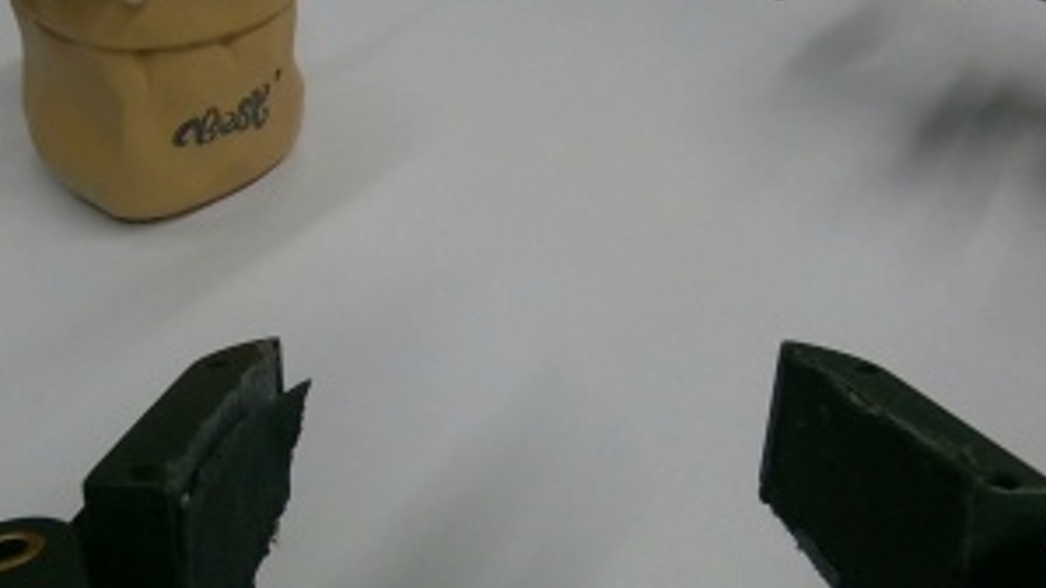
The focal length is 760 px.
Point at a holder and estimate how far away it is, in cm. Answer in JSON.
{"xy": [159, 78], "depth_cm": 20.0}
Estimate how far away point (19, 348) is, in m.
0.21
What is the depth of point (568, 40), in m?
0.34
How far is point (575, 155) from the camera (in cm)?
29.4
